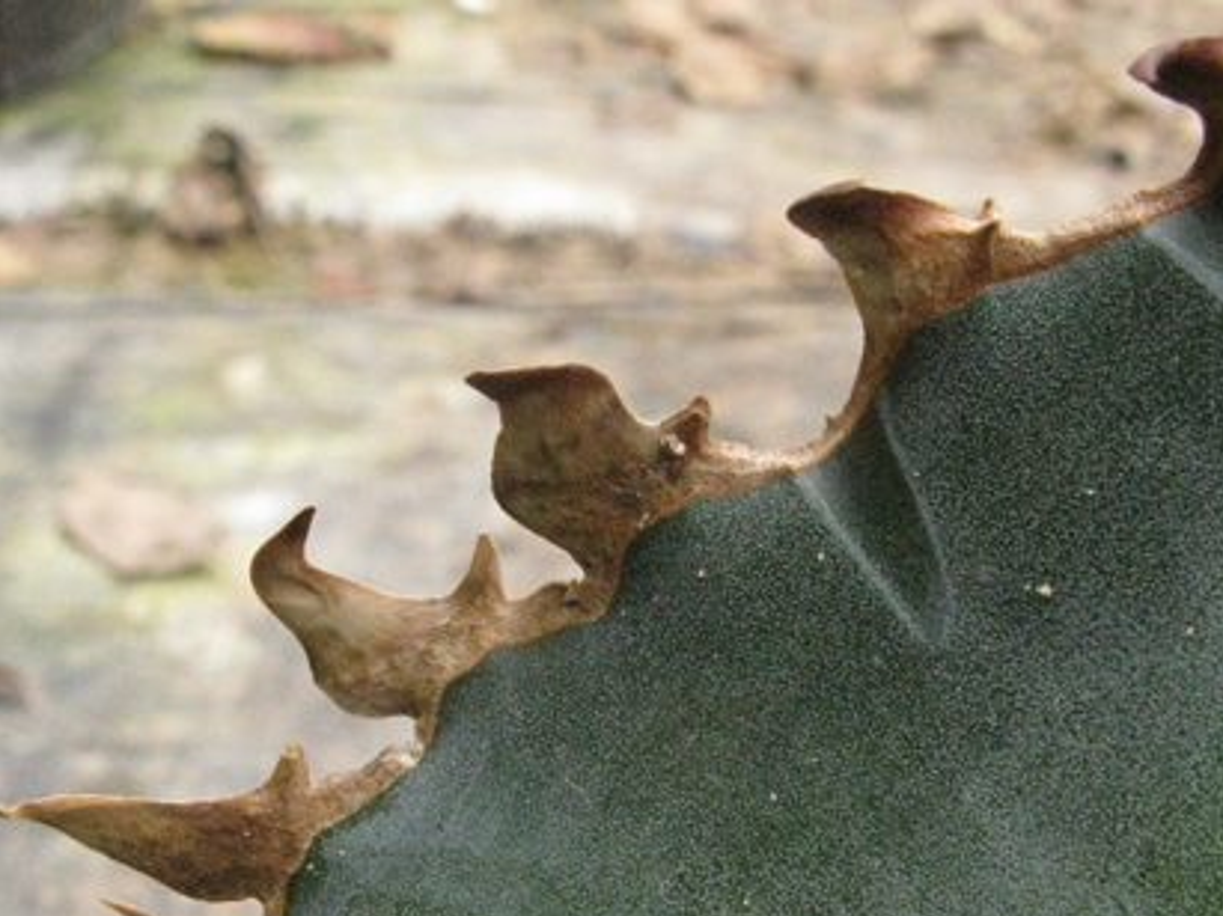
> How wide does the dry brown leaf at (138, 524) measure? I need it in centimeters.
about 1.2 centimeters
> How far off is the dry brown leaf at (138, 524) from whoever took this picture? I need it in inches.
about 12.8 inches
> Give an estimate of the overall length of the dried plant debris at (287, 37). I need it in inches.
about 1.2 inches
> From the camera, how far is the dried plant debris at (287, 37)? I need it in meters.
about 0.432 meters
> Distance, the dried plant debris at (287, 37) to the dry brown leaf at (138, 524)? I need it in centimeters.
about 13.5 centimeters
